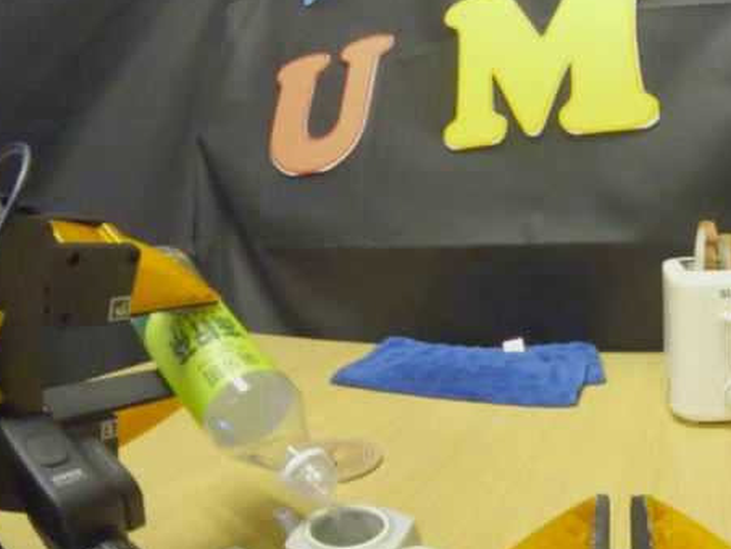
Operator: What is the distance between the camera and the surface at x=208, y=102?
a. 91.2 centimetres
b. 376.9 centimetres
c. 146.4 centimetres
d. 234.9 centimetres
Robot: c.
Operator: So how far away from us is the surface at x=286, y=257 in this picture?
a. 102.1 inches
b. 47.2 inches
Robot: b.
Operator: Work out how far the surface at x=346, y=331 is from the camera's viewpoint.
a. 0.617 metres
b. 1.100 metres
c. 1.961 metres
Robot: b.
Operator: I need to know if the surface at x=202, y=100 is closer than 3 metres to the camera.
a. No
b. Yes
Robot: b.
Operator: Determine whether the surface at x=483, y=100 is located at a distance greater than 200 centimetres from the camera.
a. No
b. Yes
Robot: a.
